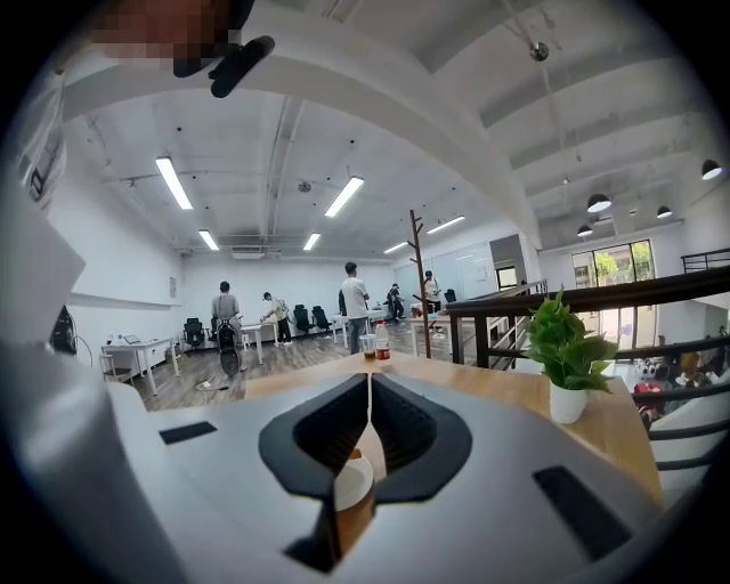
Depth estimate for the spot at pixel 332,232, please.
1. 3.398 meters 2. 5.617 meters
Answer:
2
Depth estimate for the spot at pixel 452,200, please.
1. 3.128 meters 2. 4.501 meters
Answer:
2
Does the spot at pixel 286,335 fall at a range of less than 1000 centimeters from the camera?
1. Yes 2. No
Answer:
1
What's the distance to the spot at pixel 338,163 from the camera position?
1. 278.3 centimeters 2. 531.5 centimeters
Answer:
1
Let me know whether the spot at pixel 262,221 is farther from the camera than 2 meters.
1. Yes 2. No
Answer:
1
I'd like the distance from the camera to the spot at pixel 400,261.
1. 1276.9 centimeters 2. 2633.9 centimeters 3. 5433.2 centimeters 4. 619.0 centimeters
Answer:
4
